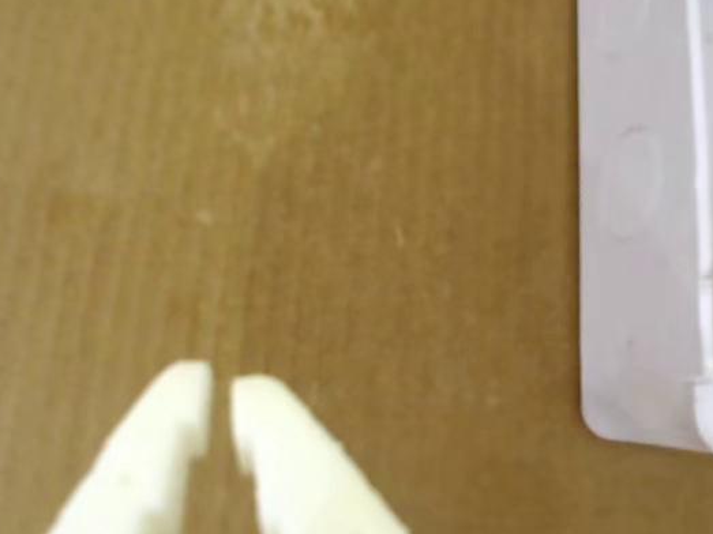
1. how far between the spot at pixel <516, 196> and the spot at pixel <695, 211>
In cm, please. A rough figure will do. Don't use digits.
Six centimetres
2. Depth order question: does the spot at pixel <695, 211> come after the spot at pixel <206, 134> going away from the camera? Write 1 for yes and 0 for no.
0
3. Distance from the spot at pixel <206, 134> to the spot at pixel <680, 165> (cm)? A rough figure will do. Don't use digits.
Nine centimetres
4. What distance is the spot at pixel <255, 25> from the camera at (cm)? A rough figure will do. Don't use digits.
Twenty-two centimetres
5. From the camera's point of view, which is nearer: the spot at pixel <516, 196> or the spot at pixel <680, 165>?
The spot at pixel <680, 165>
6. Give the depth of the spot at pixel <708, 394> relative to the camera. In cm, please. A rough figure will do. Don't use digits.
Sixteen centimetres
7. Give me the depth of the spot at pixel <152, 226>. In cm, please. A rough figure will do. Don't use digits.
Twenty-one centimetres
